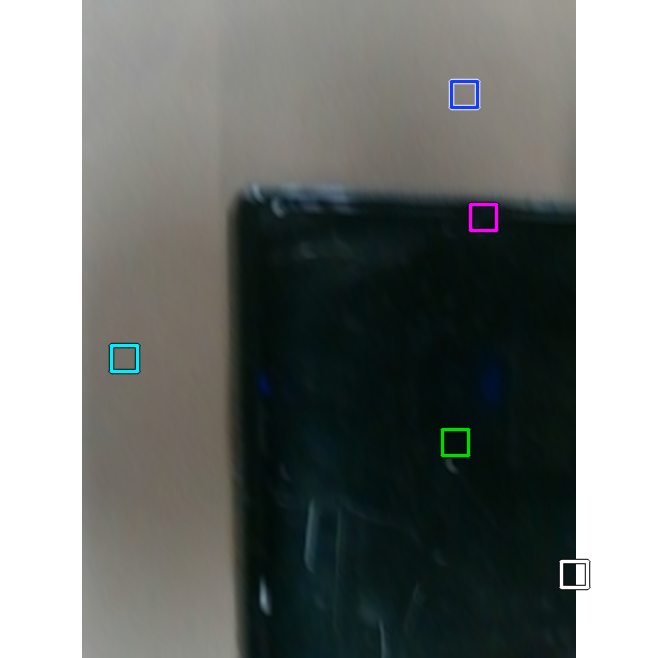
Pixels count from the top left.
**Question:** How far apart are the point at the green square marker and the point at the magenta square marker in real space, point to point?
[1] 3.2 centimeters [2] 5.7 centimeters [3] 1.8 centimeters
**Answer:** [1] 3.2 centimeters

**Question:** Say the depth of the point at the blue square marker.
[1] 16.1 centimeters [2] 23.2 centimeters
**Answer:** [1] 16.1 centimeters

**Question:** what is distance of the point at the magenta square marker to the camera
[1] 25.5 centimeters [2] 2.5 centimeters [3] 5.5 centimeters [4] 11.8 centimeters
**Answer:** [4] 11.8 centimeters

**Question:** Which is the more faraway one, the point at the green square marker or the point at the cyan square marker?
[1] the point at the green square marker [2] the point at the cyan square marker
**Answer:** [2] the point at the cyan square marker

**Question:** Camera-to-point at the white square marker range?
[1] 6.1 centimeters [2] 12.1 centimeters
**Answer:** [2] 12.1 centimeters

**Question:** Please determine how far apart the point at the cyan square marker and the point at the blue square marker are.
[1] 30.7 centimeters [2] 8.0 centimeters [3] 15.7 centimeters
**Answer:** [2] 8.0 centimeters

